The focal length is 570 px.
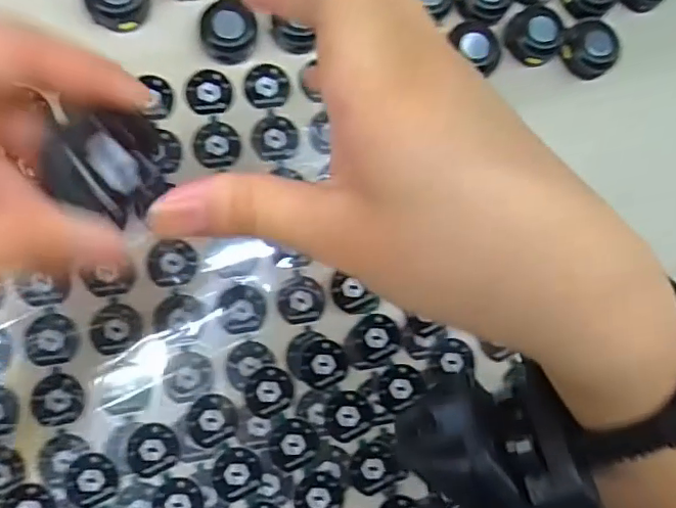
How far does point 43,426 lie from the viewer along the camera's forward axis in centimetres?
25.4

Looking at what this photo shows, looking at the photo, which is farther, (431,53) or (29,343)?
(29,343)

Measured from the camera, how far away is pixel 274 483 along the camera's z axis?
26.5cm

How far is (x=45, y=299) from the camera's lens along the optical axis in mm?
262

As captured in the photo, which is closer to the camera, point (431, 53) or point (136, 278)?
point (431, 53)

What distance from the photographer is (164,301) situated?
27.0 cm

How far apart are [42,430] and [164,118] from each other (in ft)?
0.52

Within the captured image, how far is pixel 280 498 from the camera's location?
0.26 m

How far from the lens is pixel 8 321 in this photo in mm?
258

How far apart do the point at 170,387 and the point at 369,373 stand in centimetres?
9.5

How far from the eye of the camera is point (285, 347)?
0.27m

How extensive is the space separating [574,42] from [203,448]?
28.2 centimetres

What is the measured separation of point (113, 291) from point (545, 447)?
7.81 inches

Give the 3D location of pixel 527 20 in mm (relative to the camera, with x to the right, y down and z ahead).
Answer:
(100, -123, 308)

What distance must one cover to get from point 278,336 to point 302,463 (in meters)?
0.06

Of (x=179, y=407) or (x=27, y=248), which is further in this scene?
(x=179, y=407)

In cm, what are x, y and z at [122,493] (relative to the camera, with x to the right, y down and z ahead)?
(-9.8, 10.8, 25.4)

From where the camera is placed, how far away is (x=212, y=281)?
0.27m

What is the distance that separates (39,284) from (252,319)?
10.0 cm

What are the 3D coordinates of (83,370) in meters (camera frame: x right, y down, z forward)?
(-0.117, 0.054, 0.260)

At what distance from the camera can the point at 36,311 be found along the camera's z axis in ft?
0.85
